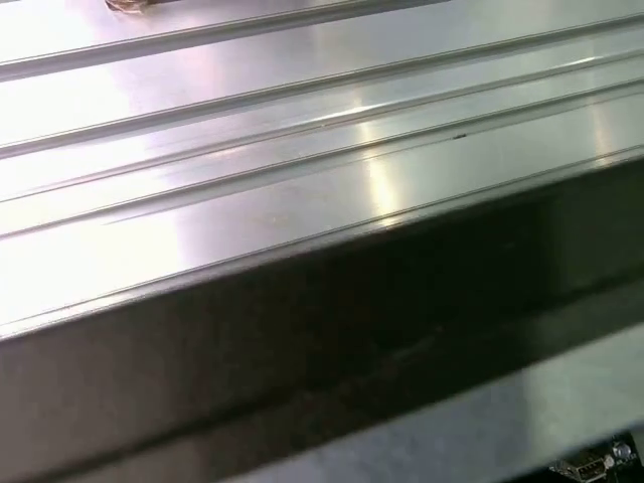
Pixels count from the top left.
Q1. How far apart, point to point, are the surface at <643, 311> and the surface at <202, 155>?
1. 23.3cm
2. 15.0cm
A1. 1

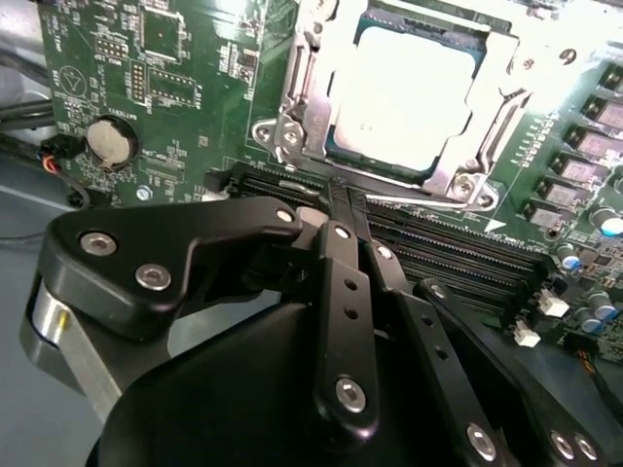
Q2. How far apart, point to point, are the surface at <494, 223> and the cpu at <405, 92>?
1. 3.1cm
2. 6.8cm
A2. 2

